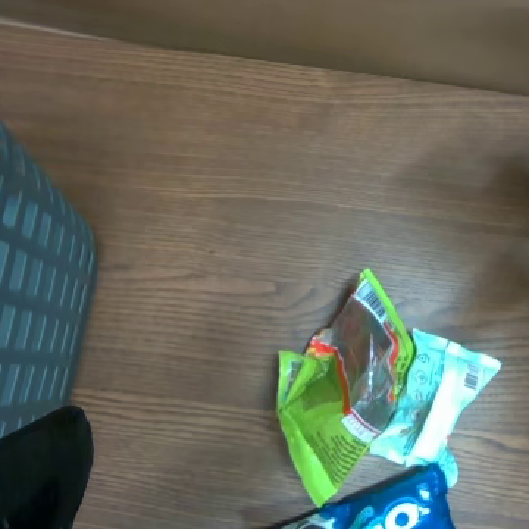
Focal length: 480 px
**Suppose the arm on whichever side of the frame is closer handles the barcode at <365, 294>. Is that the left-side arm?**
no

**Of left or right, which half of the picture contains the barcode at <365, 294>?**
right

